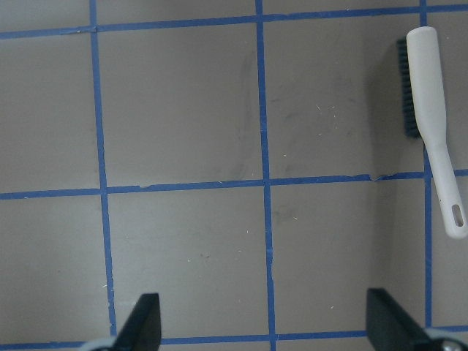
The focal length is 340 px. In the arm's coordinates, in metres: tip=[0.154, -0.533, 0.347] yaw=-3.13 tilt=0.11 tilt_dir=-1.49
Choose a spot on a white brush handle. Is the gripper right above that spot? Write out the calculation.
White brush handle: pixel (421, 39)
Spot straight below the gripper: (248, 217)
Gap right in the picture ~ 0.231 m
Gap up in the picture ~ 0.232 m
Picture right, in the arm's axes = (cos(yaw), sin(yaw)) = (cos(-3.13), sin(-3.13)) = (-1.000, -0.012)
Picture up, in the arm's axes = (-sin(yaw), cos(yaw)) = (0.012, -1.000)
Move = gap right * picture right + gap up * picture up = 0.231 * (-1.000, -0.012) + 0.232 * (0.012, -1.000) = (-0.228, -0.235) m
Goal = tip + move = (0.154, -0.533) + (-0.228, -0.235) = (-0.074, -0.768) m
Length of the move = sqrt((-0.228)**2 + (-0.235)**2) = 0.327 m
Lined up (within 0.02 m)? 0.327 >= 0.02, so no
